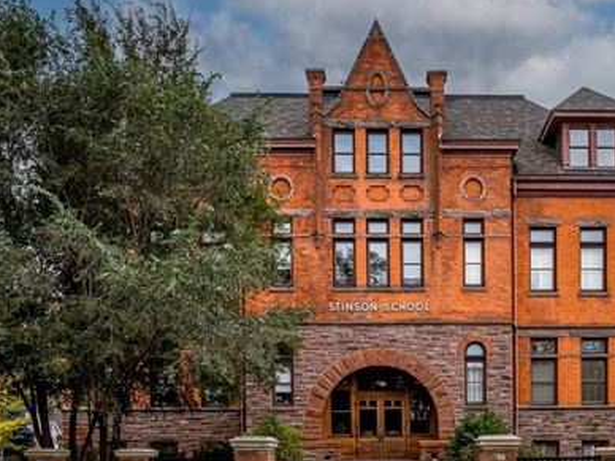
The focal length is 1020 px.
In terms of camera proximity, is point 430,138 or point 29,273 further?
point 430,138

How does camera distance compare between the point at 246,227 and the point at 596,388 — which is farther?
the point at 596,388

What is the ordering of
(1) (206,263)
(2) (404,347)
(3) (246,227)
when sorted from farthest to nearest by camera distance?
(2) (404,347) > (3) (246,227) > (1) (206,263)

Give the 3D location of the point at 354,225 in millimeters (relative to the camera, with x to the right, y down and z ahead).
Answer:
(1594, -161, 34568)

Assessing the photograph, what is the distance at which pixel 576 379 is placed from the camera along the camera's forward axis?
34.7m

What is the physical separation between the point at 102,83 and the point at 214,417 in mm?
15403

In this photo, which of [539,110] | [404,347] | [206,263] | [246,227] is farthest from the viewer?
[539,110]

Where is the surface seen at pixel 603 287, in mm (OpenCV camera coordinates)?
(10278, 1982, 34873)

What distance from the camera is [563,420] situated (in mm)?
34408

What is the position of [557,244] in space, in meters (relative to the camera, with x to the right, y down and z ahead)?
(8.68, 0.49, 34.99)

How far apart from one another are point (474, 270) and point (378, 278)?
330cm

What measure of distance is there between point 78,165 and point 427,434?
16.7 metres

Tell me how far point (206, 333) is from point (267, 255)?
2.59 m

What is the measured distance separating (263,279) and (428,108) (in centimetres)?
1286

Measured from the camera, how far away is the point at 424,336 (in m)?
34.0

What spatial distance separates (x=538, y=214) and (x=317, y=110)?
8.43 meters

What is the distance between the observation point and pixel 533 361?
3494 centimetres

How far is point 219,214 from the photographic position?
81.9 ft

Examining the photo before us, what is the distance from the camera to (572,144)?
3555cm

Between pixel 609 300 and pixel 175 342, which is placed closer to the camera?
pixel 175 342

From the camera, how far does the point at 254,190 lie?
2688 centimetres

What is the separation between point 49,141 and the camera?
2411 centimetres

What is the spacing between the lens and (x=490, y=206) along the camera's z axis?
34.1m
